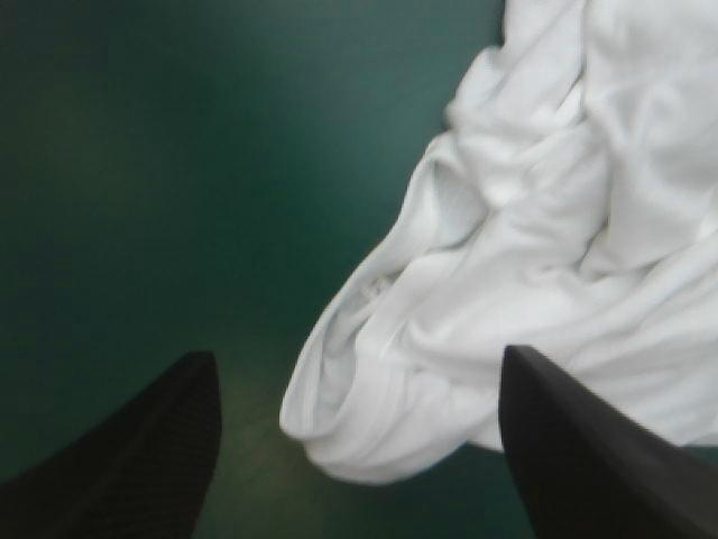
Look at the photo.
[INFO] nearest to cam (pixel column 213, row 151|pixel column 687, row 352): Pixel column 687, row 352
[INFO] pixel column 615, row 521 or pixel column 531, row 44 farther away: Pixel column 531, row 44
[INFO] pixel column 558, row 314 camera range: 0.278 metres
[INFO] depth to pixel column 232, row 330: 0.317 metres
[INFO] pixel column 403, row 262 distance from viewpoint: 0.268 metres
[INFO] Euclidean distance pixel column 232, row 330 to pixel column 558, row 314: 0.176 metres
